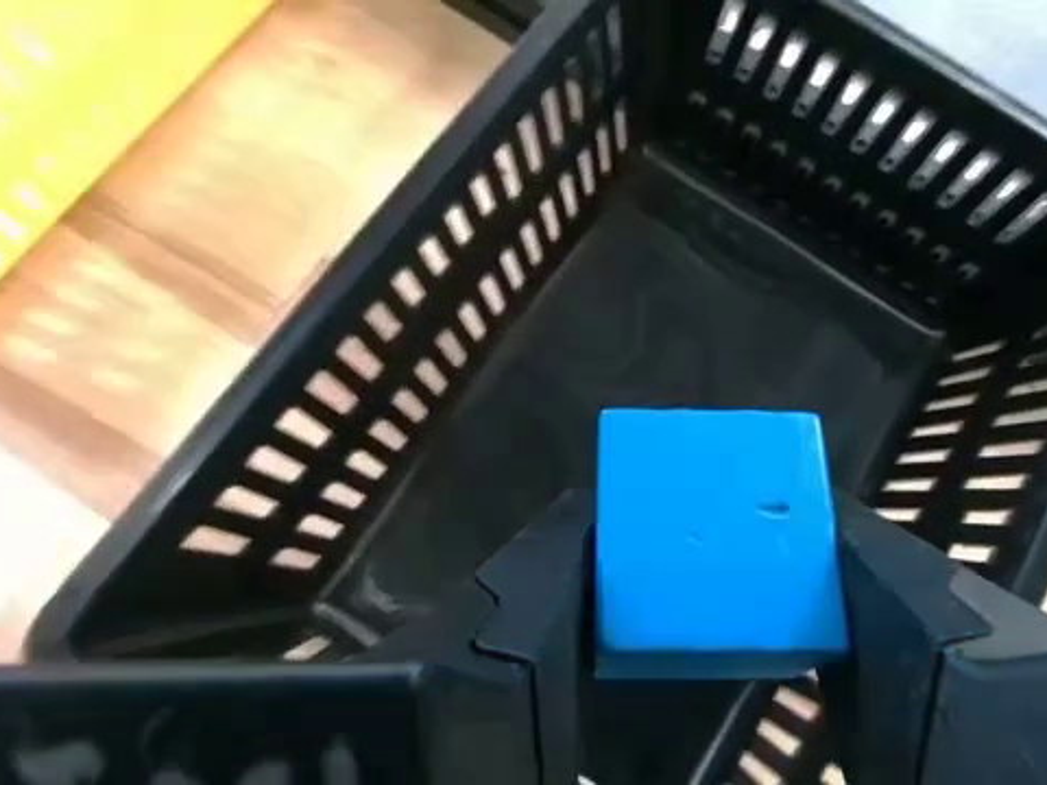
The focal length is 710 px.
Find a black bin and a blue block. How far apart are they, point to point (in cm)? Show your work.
Black bin: pixel (733, 210), depth ≈ 16.7 cm
Blue block: pixel (718, 587), depth ≈ 7.9 cm
Gap in the image plane ≈ 6.7 cm
Depth gap = 16.7 - 7.9 = 8.8 cm
Straight-line distance = √(gap in the image plane² + depth gap²) = √(6.7² + 8.8²) = 11.1 cm
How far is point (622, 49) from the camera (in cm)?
13.5
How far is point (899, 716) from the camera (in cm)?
6.8
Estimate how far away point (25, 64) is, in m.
0.12
